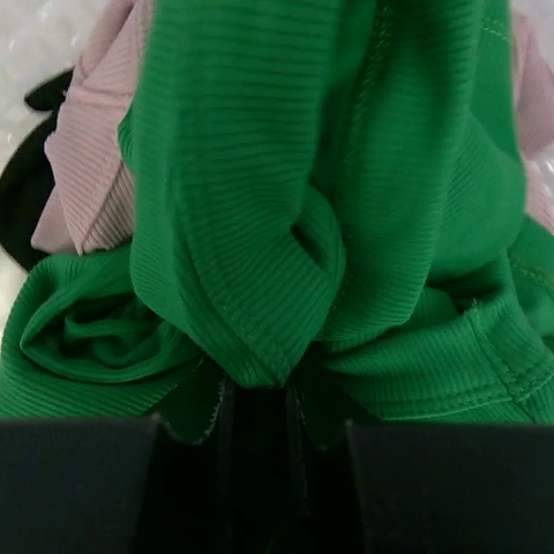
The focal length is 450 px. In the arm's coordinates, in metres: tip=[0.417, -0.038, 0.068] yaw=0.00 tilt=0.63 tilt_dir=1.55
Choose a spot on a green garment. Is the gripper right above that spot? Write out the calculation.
Green garment: at (354, 173)
Going straight down, the gripper lands at: (261, 340)
Offset right in the picture ~ 0.021 m
Offset up in the picture ~ 0.054 m
Picture right, in the arm's axes = (cos(yaw), sin(yaw)) = (cos(0.00), sin(0.00)) = (1.000, 0.000)
Picture up, in the arm's axes = (-sin(yaw), cos(yaw)) = (0.000, 1.000)
Move = offset right * picture right + offset up * picture up = 0.021 * (1.000, 0.000) + 0.054 * (0.000, 1.000) = (0.021, 0.054) m
New position = tip + move = (0.417, -0.038) + (0.021, 0.054) = (0.438, 0.016) m
Distance to move = sqrt(0.021**2 + 0.054**2) = 0.058 m
Lined up (within 0.02 m)? 0.058 >= 0.02, so no
